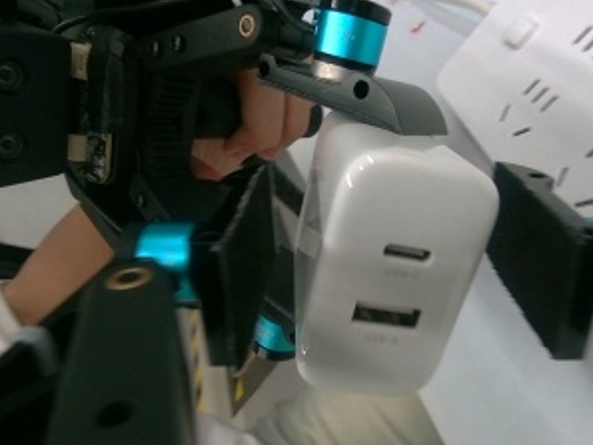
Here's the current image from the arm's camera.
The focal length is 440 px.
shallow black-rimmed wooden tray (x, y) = can't see any shallow black-rimmed wooden tray
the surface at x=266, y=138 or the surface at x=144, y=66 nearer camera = the surface at x=144, y=66
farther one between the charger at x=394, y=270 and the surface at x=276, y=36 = the surface at x=276, y=36
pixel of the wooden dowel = can't see any wooden dowel
